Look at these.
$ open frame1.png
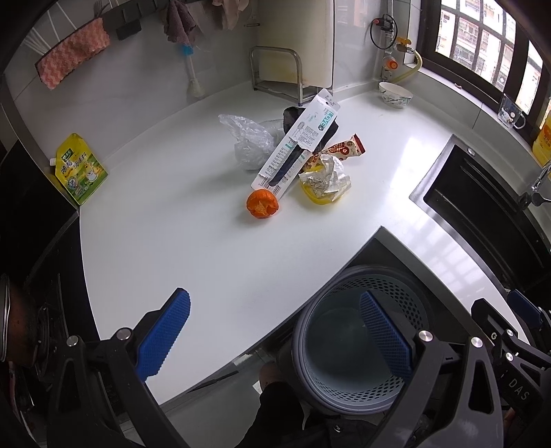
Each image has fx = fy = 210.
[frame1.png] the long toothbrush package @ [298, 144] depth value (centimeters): 32.1
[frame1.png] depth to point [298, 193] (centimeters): 34.5
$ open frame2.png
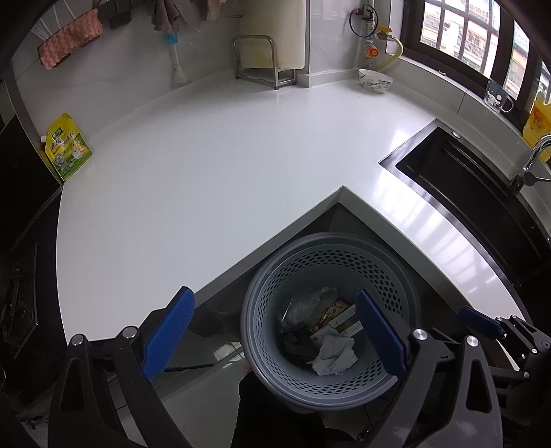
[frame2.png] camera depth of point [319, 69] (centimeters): 49.2
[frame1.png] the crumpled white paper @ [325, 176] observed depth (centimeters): 30.3
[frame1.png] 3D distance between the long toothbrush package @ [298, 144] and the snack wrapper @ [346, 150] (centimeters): 8.3
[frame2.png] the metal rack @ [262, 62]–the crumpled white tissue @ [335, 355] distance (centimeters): 76.1
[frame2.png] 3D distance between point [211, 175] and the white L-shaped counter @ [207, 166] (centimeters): 2.7
